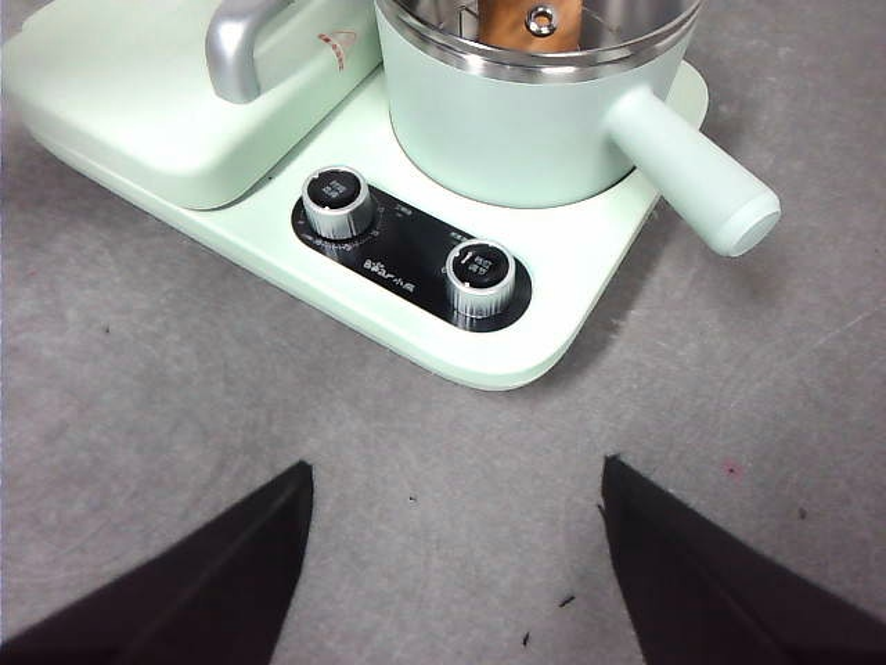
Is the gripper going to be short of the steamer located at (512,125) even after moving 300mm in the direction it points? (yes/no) no
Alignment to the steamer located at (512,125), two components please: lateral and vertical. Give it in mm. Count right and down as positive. [26, -56]
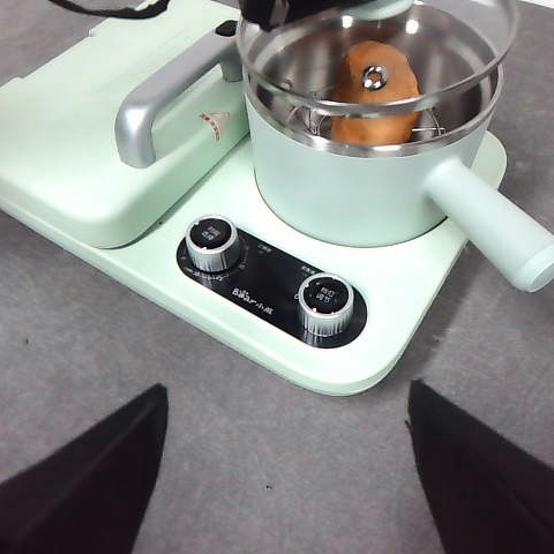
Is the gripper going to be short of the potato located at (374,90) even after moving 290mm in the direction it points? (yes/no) no
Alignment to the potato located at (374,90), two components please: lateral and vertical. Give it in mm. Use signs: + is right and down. [54, -62]
